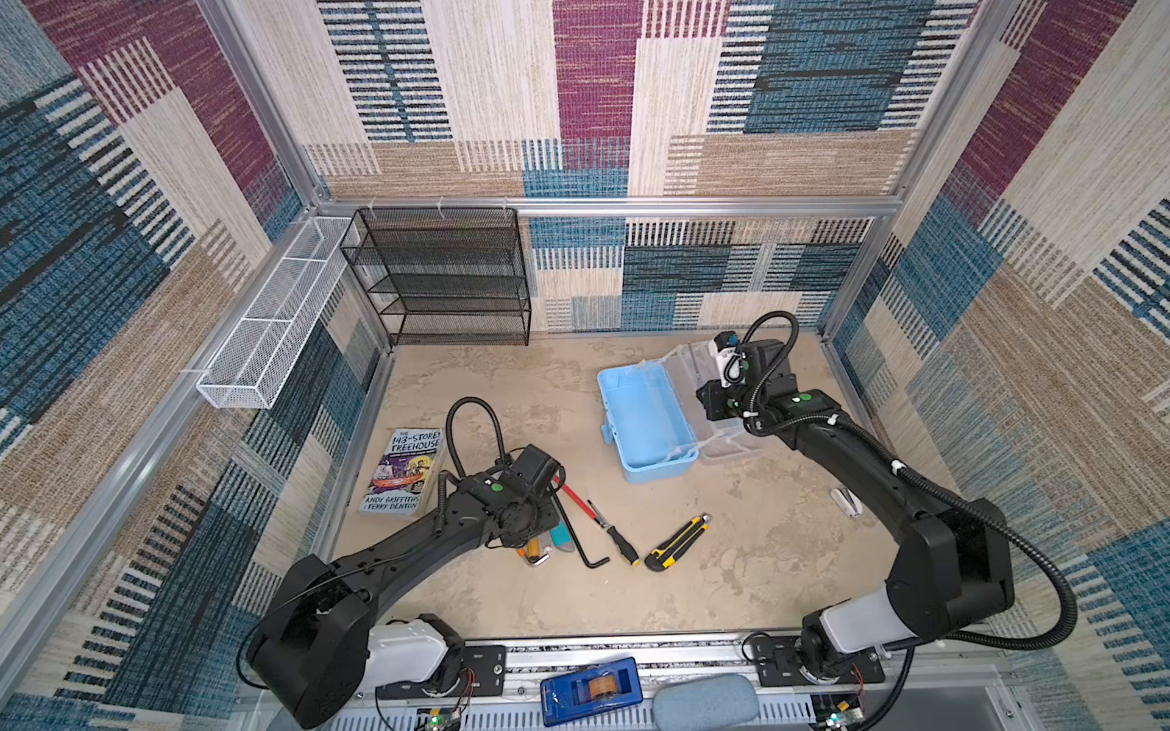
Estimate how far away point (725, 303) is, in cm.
121.6
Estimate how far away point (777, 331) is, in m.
1.27
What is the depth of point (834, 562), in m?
0.86
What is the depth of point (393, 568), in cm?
46.8
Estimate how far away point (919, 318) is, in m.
0.93
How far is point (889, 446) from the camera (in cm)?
104.0
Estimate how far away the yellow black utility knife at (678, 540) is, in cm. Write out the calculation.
Edge pixels: (649, 570), (707, 511)
Actual span ≈ 16.4 cm
Span in the image = sqrt((707 - 649)^2 + (570 - 511)^2) = 83 px
Focal length ≈ 460 px
Depth = focal length * actual span / span in the image = 460 * 16.4 / 83 = 90.9 cm
